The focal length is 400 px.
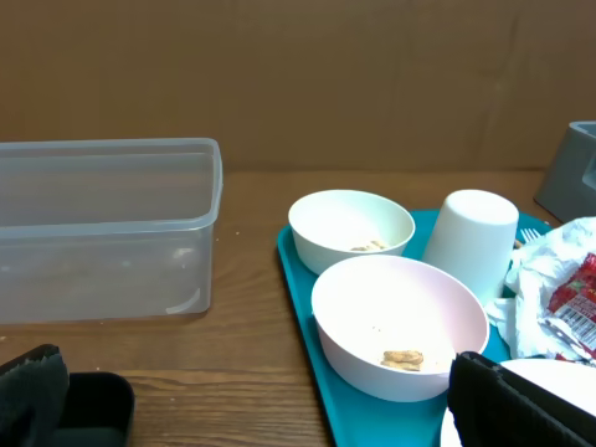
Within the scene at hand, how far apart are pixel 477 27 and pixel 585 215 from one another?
27.3 centimetres

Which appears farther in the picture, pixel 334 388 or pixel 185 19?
pixel 185 19

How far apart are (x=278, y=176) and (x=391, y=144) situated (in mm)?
177

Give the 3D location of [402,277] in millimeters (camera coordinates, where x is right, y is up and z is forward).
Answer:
(85, -45, 342)

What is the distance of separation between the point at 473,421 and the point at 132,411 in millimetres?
197

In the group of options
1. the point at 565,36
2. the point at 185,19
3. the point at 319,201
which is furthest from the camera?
the point at 565,36

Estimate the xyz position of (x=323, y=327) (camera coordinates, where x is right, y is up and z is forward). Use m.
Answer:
(0.017, -0.071, 0.278)

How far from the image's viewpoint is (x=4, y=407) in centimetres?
6.8

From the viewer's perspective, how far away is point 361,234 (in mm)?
452

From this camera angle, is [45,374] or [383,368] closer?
[45,374]

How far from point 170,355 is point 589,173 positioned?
0.506 meters

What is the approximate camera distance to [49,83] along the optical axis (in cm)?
52.2

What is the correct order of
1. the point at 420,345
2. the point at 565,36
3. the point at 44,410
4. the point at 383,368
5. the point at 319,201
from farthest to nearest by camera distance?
the point at 565,36, the point at 319,201, the point at 420,345, the point at 383,368, the point at 44,410

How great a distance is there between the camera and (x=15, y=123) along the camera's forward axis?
54.5 centimetres

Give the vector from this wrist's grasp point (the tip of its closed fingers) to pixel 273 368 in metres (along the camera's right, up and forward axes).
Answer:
(-0.009, -0.074, 0.204)

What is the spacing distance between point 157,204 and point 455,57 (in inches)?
17.45

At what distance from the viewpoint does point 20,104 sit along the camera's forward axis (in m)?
0.532

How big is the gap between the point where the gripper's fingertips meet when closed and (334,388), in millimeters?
211

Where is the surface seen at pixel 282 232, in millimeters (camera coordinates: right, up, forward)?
(-18, -10, 449)

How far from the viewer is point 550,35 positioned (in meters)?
0.570

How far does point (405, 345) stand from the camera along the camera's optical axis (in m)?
0.320

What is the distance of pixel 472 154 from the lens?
2.114ft

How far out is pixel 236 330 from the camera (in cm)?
32.8

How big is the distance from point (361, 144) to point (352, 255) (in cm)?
31.0

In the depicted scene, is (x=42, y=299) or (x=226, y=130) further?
(x=226, y=130)

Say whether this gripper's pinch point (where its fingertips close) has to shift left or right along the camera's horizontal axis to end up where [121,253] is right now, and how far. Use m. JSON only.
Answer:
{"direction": "left", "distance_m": 0.121}

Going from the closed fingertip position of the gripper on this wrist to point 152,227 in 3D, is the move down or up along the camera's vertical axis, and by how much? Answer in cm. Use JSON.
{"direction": "up", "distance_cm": 3.1}
